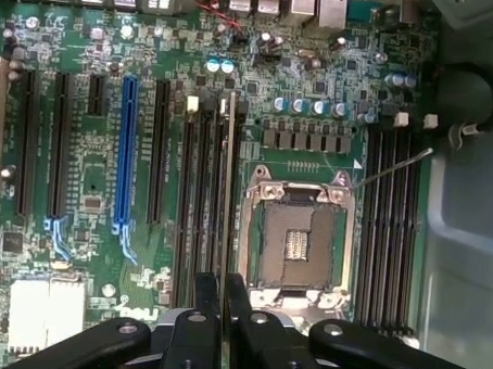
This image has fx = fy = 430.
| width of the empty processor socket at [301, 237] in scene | 5 centimetres |
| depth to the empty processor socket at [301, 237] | 28 centimetres |
